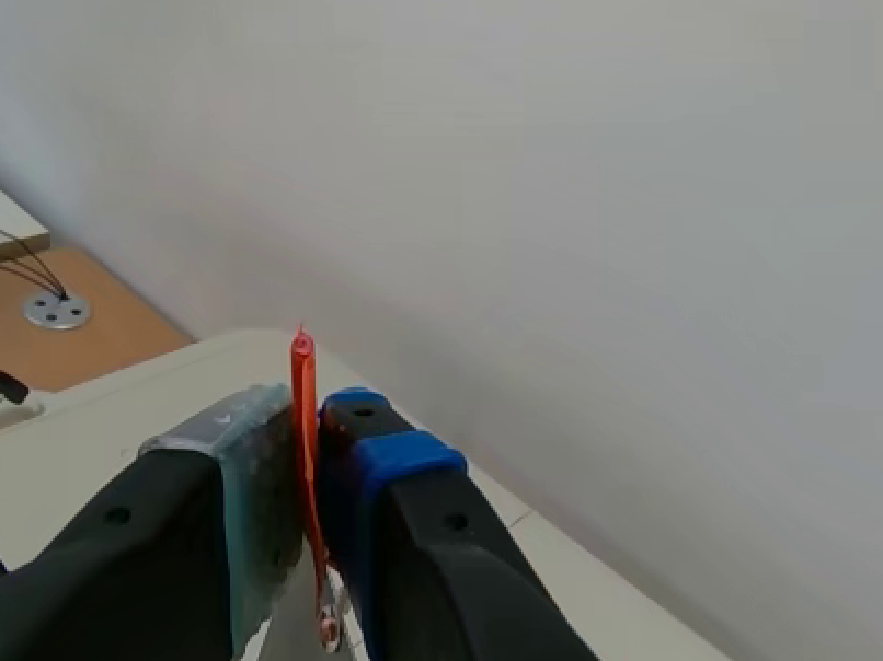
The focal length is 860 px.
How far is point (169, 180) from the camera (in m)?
0.963
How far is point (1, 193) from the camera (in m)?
1.166
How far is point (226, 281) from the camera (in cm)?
96.8
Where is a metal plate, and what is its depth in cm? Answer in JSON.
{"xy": [49, 311], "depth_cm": 102.6}
